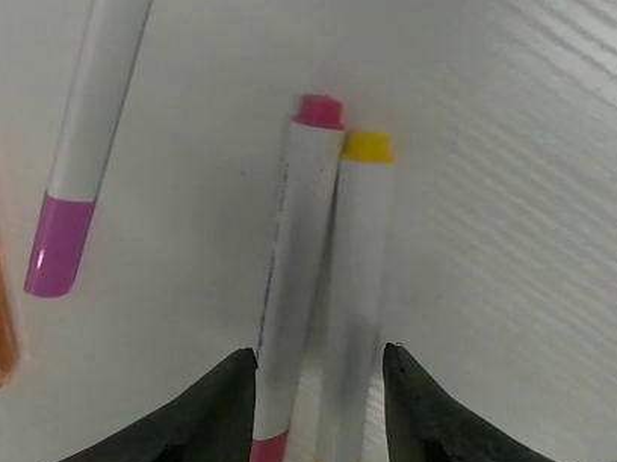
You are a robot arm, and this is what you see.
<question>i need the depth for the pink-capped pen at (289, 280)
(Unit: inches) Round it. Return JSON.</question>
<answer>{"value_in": 6}</answer>
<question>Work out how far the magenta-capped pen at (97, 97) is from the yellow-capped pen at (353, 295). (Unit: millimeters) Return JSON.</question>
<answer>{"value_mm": 84}</answer>
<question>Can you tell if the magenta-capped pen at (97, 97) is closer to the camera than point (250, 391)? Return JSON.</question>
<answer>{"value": false}</answer>
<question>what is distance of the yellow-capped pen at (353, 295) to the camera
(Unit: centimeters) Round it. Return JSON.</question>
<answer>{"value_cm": 16}</answer>
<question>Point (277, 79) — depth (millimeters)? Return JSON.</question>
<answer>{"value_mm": 152}</answer>
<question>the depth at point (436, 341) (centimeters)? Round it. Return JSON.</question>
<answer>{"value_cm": 16}</answer>
